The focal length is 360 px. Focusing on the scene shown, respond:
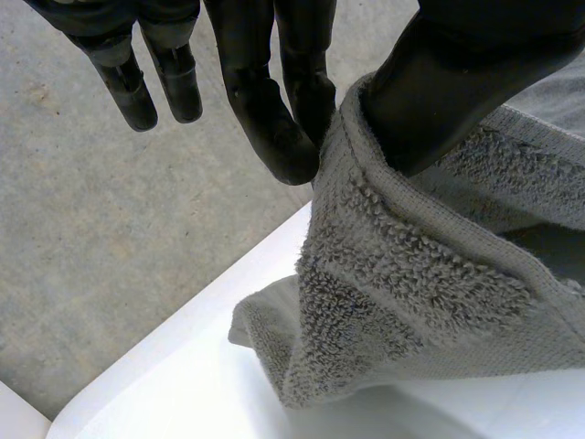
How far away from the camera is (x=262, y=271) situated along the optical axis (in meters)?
0.56

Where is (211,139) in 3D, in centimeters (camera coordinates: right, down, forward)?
(-15.0, -15.2, 65.7)

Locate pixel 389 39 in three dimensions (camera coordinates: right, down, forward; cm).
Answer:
(21.2, -40.3, 78.6)

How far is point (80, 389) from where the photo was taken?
1.982ft

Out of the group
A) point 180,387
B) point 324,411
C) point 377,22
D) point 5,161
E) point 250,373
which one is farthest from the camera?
point 377,22

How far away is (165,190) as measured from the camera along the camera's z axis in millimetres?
633

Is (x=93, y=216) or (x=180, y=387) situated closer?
(x=180, y=387)

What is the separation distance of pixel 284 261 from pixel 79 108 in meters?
0.41

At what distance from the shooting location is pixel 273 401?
0.949 ft

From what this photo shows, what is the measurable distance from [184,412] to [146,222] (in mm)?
363

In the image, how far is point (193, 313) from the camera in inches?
23.14

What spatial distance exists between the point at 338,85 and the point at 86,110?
473mm

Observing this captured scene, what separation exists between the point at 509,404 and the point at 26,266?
65.6 centimetres

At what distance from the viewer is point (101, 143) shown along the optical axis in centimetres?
58.9

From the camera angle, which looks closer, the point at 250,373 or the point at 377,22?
the point at 250,373

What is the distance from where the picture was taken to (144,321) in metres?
0.64

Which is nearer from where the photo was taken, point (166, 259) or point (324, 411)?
point (324, 411)

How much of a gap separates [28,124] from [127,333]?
373mm

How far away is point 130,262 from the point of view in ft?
2.04

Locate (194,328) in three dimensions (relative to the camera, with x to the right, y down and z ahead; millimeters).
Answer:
(-146, 157, 527)

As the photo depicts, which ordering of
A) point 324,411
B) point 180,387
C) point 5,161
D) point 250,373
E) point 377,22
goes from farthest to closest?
point 377,22 > point 5,161 > point 180,387 > point 250,373 > point 324,411

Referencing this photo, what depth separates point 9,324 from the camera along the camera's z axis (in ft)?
1.84

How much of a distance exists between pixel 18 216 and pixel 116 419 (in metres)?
0.35
